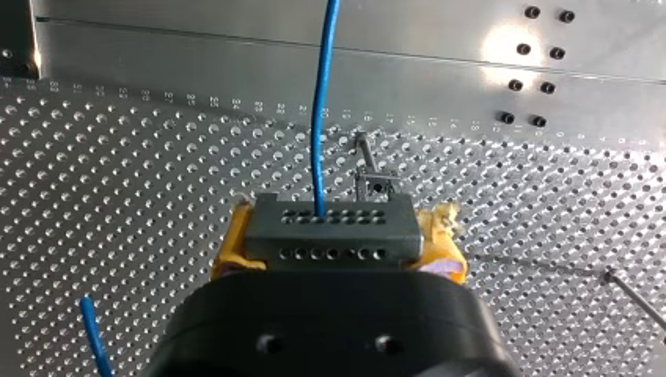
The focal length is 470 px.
Could you estimate how far pixel [446, 193] is from the camera? 46.1 cm
What is the distance between the camera and pixel [445, 85]? 42.2 cm
Is distance camera to pixel [82, 98] smaller than 60 cm? Return a boolean. true
From where this photo was taken, how far away is pixel [203, 225]? 47.0 cm
depth of pixel [104, 236] 47.2 cm
If you measured straight from pixel [203, 225] to pixel [77, 297] with a ruler, what would you get? 16.3 cm
How much distance separates the camera from pixel [77, 297]? 49.9 cm
Pixel [445, 85] and pixel [82, 98]: distance? 32.4 cm
